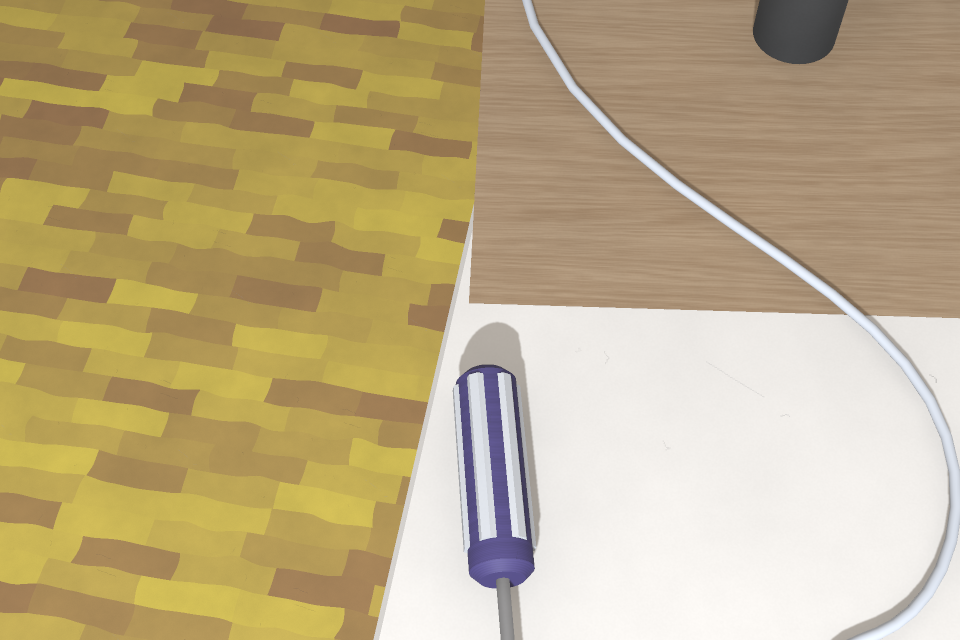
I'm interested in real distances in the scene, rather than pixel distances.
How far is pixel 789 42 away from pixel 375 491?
787 mm

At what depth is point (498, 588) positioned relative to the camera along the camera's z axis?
1.281ft

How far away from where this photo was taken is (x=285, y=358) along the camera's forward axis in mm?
1292

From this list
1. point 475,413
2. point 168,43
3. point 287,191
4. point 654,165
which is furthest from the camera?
point 168,43

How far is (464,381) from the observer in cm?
42.2

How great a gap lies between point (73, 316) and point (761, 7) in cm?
97.4

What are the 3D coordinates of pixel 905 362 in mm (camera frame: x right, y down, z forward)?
(146, 15, 441)

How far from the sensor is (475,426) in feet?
1.345

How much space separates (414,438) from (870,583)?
33.89 inches

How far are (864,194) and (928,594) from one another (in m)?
0.159

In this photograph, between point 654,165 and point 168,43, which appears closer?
point 654,165

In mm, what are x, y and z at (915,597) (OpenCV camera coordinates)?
(135, 86, 398)

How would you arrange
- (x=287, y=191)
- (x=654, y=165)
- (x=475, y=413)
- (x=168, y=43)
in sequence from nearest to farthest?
(x=475, y=413), (x=654, y=165), (x=287, y=191), (x=168, y=43)

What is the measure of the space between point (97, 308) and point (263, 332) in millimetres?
177

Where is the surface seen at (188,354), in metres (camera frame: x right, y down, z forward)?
(-0.294, 0.035, 1.295)

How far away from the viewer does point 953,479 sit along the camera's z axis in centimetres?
41.8

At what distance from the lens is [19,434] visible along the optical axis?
4.095 ft

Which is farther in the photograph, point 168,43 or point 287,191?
point 168,43

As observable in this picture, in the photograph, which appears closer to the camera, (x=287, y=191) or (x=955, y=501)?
(x=955, y=501)

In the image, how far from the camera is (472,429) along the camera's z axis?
411mm

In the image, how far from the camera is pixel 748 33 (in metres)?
0.529

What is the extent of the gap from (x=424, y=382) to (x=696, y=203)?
814 millimetres

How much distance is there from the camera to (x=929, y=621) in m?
0.397
